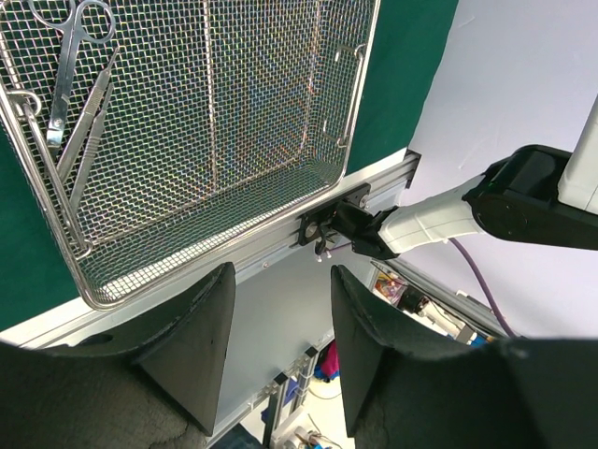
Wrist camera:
1. Identify whichever of the surface at (170, 308) and the surface at (223, 395) lies farther from the camera.
The surface at (223, 395)
2. How far is the surface at (408, 90) from me, looking through this camera?
67.6 centimetres
3. Which of the surface at (308, 81) and the surface at (195, 79) is the camera farther from?
The surface at (308, 81)
4. I want to know how far the surface at (486, 52) is from the camera.
69.8 centimetres
5. Work out how far the surface at (448, 42) is from the camera's viewpoint.
73.3 centimetres
